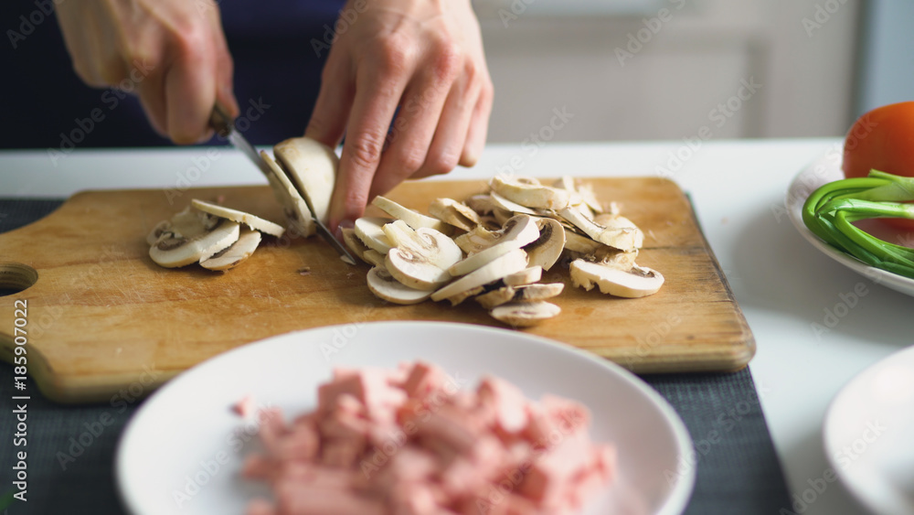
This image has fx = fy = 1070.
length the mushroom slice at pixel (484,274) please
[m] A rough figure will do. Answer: 0.05
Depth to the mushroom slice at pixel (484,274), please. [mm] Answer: 514
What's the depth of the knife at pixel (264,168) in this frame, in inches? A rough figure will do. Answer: 25
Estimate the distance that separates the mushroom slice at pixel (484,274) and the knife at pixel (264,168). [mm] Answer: 184
